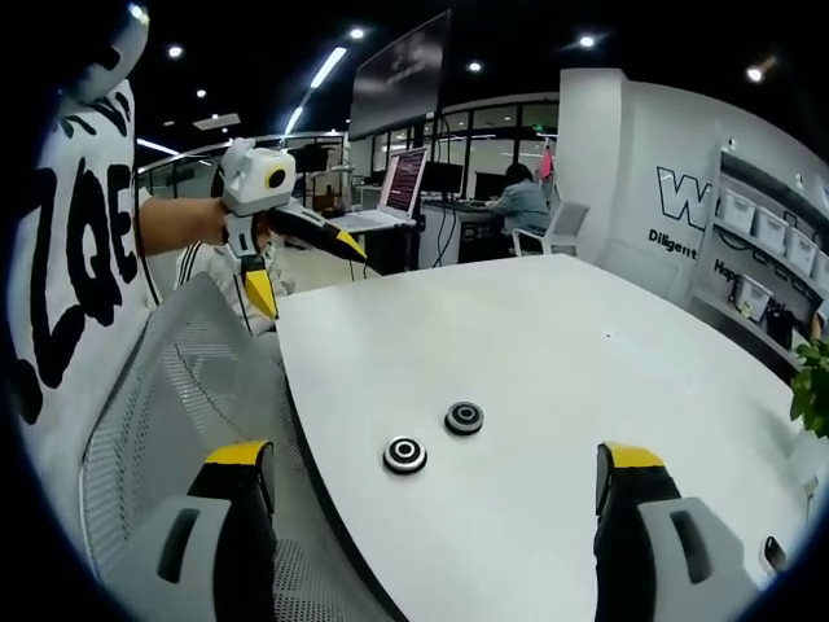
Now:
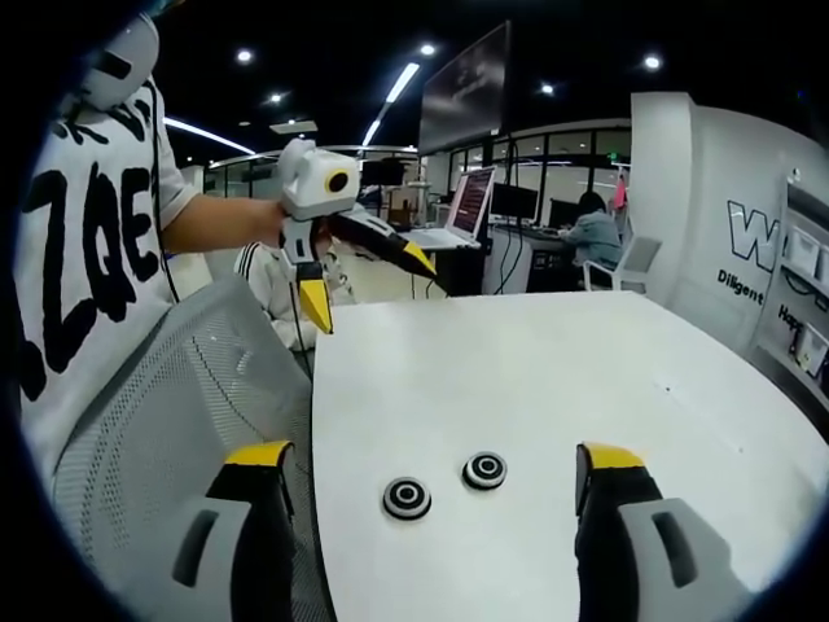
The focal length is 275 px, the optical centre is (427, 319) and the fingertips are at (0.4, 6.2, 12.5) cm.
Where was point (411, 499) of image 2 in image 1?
[409, 454]
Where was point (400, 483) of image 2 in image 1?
[397, 441]
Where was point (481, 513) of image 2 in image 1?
[469, 458]
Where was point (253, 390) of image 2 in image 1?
[230, 386]
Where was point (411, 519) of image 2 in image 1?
[412, 472]
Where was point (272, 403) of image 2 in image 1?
[247, 396]
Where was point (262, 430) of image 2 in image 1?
[240, 425]
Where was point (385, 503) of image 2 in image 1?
[385, 460]
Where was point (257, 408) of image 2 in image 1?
[234, 403]
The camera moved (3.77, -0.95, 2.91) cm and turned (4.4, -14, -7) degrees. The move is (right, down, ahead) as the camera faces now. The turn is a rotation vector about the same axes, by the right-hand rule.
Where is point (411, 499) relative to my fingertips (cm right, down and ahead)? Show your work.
In image 1: (409, 454)
Lens distortion: noticeable, but triangulation still works here
Without the rotation = (409, 454) rotated by (-4.4, 14, 7) degrees = (459, 483)
Disparity in x = 459 − 411 = 48 px
Pixels from centre = 459 − 427 = 32 px
Depth = (focal length × move right − pixels from centre × move ahead) / disparity = (275 × 3.77 − 32 × 2.91) / 48 = (1036.75 − 93.12) / 48 = 943.63 / 48 = 19.7 cm
Right of the camera ≈ -1.4 cm
Down from the camera ≈ 15.3 cm
From the fingertips = (right, down, depth) − fingertips = (-1.4, 15.3, 19.7) − (0.4, 6.2, 12.5) = (-1.8, 9.1, 7.2) cm
If I closed now, would that point be between the fingertips? no
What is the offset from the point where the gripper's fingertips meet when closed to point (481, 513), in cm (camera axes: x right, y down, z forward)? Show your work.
In image 1: (469, 458)
Lens distortion: too large to triangulate
Depth by eye ≈ 21.0 cm
Right of the camera ≈ 5.1 cm
Down from the camera ≈ 18.4 cm
From the fingertips = (right, down, depth) − fingertips = (5.1, 18.4, 21.0) − (0.4, 6.2, 12.5) = (4.7, 12.2, 8.5) cm
If I closed now, would that point be between the fingertips? no
